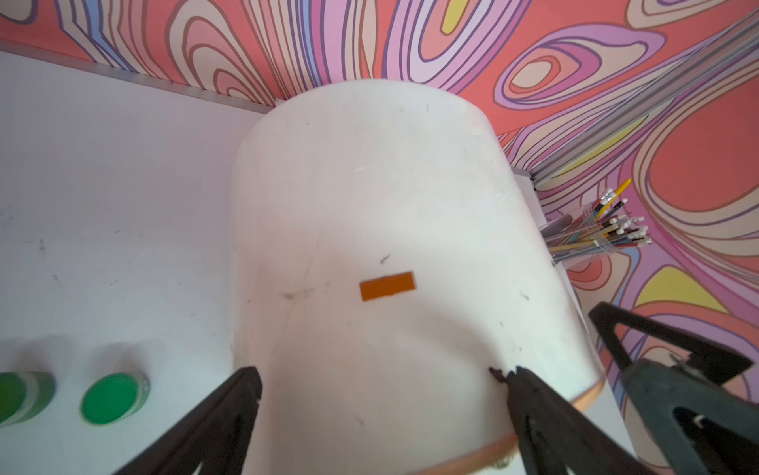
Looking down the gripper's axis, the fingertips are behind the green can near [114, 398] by 6.7 centimeters.
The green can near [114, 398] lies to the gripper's left.
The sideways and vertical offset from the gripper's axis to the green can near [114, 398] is 20.7 centimeters to the left and 11.1 centimeters down.
